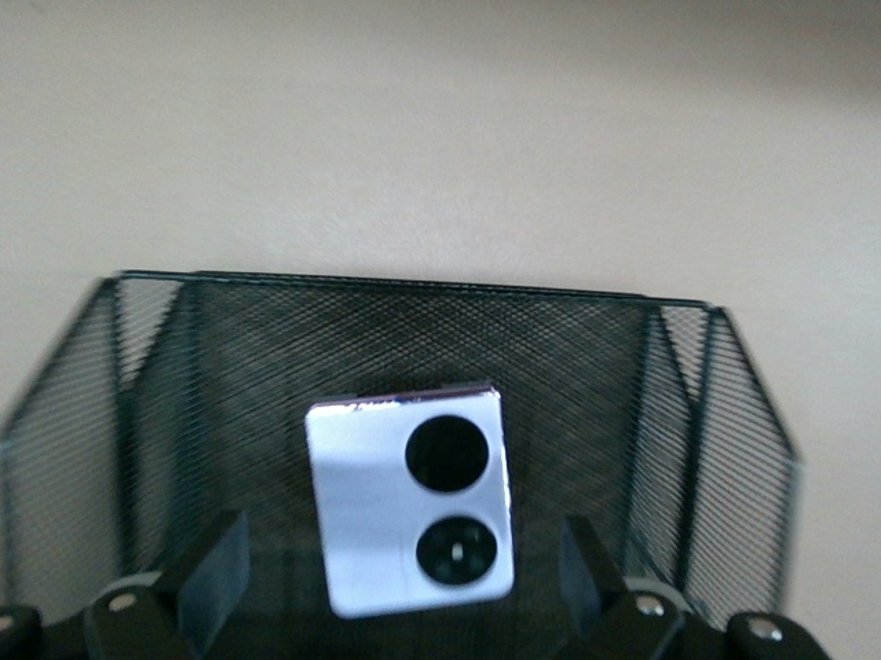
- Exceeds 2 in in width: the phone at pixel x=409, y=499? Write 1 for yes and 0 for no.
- 1
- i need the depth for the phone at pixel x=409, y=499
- 20.5 cm.
